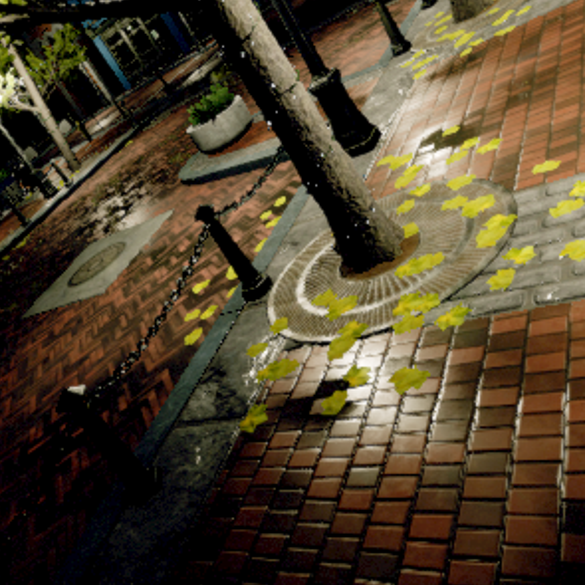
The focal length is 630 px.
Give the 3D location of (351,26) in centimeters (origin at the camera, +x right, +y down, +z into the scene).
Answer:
(119, -565, 1373)

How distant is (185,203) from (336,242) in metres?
5.08

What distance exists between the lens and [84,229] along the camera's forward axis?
11.9 meters

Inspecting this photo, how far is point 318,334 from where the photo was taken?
430 centimetres

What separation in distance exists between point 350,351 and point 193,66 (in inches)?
1008

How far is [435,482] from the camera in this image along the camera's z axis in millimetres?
2941

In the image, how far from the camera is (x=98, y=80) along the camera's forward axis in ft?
125

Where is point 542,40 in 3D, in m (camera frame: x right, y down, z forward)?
(2.39, -2.48, 6.67)

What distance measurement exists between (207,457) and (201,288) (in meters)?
2.77

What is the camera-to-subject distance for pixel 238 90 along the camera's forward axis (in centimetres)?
1517

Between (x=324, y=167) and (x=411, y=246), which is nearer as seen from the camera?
(x=324, y=167)

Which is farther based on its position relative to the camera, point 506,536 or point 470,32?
point 470,32

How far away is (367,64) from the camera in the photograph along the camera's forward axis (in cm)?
1027

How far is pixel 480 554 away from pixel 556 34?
5.63 metres

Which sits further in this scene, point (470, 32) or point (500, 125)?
point (470, 32)

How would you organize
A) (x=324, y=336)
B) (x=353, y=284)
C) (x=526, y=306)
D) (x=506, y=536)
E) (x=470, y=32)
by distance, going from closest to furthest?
(x=506, y=536) → (x=526, y=306) → (x=324, y=336) → (x=353, y=284) → (x=470, y=32)

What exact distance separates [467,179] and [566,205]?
1.04m

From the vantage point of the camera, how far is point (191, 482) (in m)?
3.70

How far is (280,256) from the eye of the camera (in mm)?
5649

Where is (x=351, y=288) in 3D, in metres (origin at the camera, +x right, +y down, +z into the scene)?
(0.38, -0.03, 4.57)

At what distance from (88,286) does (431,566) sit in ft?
22.6

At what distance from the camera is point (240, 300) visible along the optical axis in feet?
17.4

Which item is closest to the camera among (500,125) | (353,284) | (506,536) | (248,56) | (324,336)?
(506,536)
